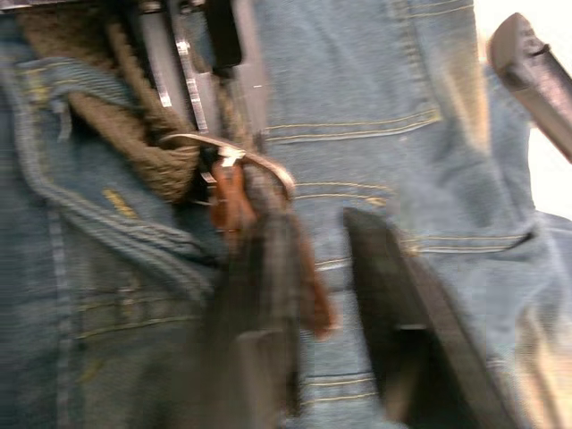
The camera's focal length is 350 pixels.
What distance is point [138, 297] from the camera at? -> 126 mm.
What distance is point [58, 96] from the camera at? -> 121 mm.
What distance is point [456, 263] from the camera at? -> 230 mm.
